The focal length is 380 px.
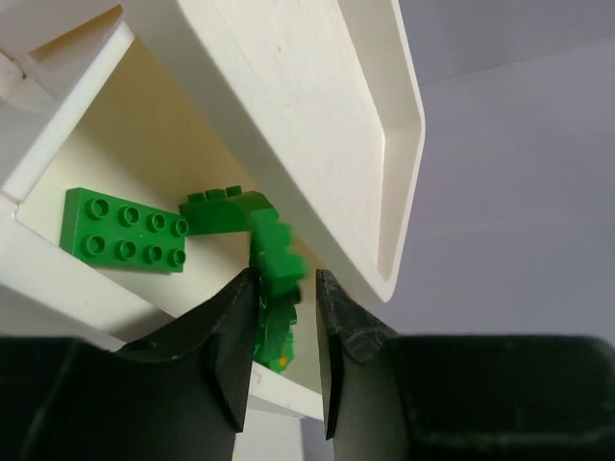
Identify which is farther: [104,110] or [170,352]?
[104,110]

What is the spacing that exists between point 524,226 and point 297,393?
0.51 metres

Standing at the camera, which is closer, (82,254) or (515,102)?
(82,254)

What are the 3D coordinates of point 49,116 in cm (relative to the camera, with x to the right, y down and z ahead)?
(-6.4, -3.0, 9.5)

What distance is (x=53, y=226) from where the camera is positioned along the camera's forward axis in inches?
6.09

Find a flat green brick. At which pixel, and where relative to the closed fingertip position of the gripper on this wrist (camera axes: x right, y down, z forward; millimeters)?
(126,231), offset (-75, -18, 25)

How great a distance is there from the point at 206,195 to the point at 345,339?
15.9 cm

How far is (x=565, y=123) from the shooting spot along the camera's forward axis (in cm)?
53.9

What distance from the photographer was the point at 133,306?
109 mm

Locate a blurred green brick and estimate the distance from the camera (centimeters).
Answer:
(280, 254), 14.1 centimeters

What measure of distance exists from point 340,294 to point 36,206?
0.415 feet

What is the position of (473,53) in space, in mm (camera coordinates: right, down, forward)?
(248, -260, 536)

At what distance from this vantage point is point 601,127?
52.1 cm

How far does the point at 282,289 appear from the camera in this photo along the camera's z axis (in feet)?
0.46

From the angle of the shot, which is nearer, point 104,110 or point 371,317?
point 371,317

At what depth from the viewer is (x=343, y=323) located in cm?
8.9

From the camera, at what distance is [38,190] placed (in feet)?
0.49

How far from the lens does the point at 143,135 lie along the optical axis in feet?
0.64

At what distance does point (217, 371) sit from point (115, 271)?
0.12m
